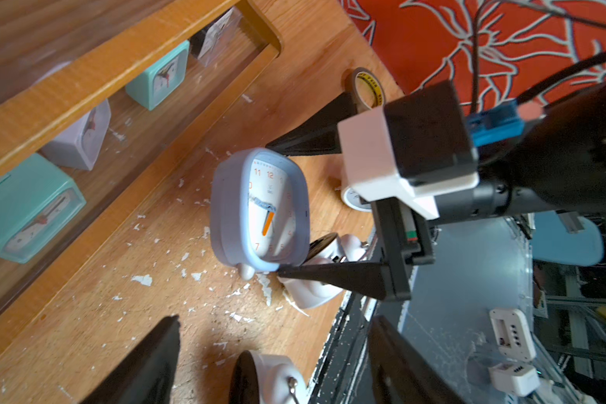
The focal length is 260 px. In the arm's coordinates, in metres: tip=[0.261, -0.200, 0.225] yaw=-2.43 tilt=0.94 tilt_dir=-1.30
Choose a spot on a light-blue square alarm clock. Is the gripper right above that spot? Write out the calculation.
Light-blue square alarm clock: pixel (28, 204)
Spot straight below the gripper: (167, 299)
Gap right in the picture ≈ -0.106 m
Gap up in the picture ≈ 0.059 m
Picture right, in the arm's axes = (cos(yaw), sin(yaw)) = (cos(-2.43), sin(-2.43)) = (-0.757, -0.653)
Picture up, in the arm's axes = (-sin(yaw), cos(yaw)) = (0.653, -0.757)
Move = gap right * picture right + gap up * picture up = -0.106 * (-0.757, -0.653) + 0.059 * (0.653, -0.757) = (0.119, 0.025) m
Goal = tip + move = (0.261, -0.200) + (0.119, 0.025) = (0.380, -0.175) m
Length of the move = sqrt(0.119^2 + 0.025^2) = 0.122 m
Lined up (within 0.02 m)? 0.122 >= 0.02, so no
